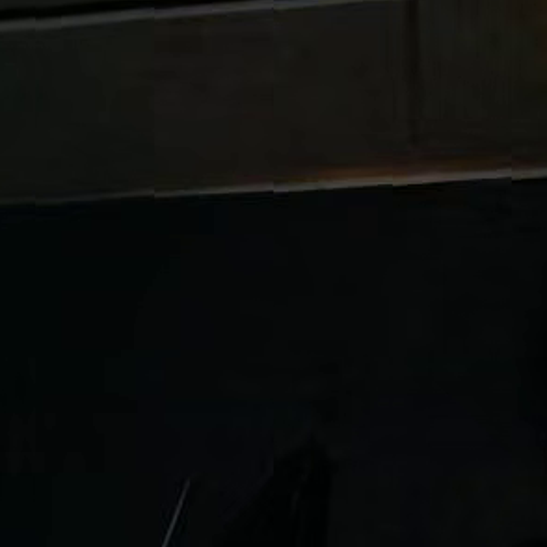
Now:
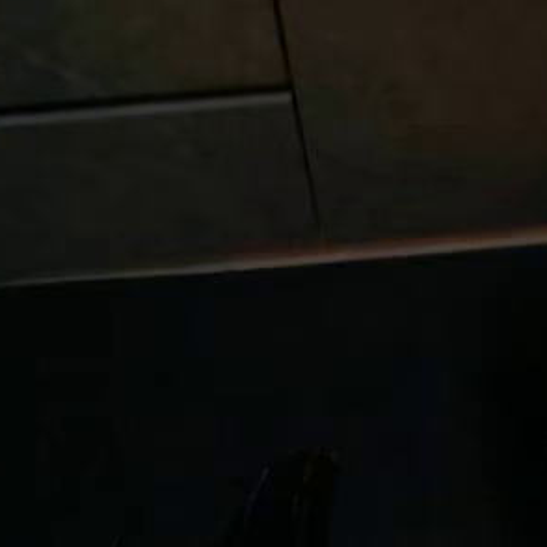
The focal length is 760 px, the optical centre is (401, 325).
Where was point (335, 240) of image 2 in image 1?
[431, 158]
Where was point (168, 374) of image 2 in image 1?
[255, 292]
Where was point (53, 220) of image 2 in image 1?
[154, 127]
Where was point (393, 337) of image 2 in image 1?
[480, 263]
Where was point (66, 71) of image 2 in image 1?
out of view
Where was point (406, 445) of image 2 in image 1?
[489, 372]
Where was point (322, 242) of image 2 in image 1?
[417, 160]
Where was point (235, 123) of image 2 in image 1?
[347, 23]
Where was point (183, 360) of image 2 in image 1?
[270, 278]
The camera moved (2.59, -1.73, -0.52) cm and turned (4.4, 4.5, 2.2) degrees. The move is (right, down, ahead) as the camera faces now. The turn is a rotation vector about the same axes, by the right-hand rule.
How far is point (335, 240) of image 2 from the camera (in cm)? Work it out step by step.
In image 1: (431, 158)
Lens distortion: small
Corrected for the turn = (431, 158) rotated by (-4.4, -4.5, -2.2) degrees = (366, 218)
Disparity in x = 366 - 335 = 31 px
Pixels from centre = 366 - 401 = -35 px
Depth = (focal length × move right - pixels from centre × move ahead) / disparity = (760 × 2.59 - (-35) × (-0.52)) / 31 = (1968.4 - 18.2) / 31 = 1950.2 / 31 = 62.9 cm
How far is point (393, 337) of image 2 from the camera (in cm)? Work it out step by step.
In image 1: (480, 263)
Lens distortion: small
Corrected for the turn = (480, 263) rotated by (-4.4, -4.5, -2.2) degrees = (419, 320)
Disparity in x = 419 - 393 = 26 px
Pixels from centre = 419 - 401 = 18 px
Depth = (focal length × move right - pixels from centre × move ahead) / disparity = (760 × 2.59 - 18 × (-0.52)) / 26 = (1968.4 - (-9.36)) / 26 = 1977.76 / 26 = 76.1 cm
